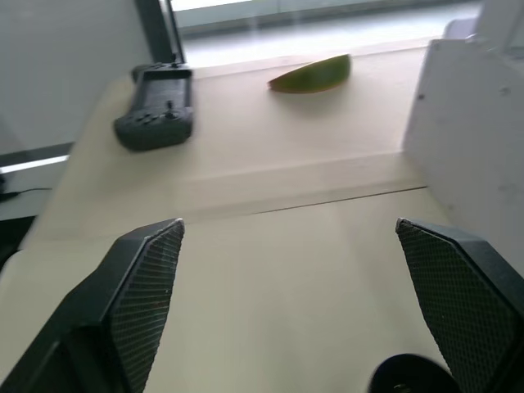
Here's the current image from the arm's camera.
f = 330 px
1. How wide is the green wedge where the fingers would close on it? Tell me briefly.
The green wedge: about 0.039 m.
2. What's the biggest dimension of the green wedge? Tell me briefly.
Approximately 0.122 m.
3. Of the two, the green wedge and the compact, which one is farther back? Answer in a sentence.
The green wedge lies farther out.
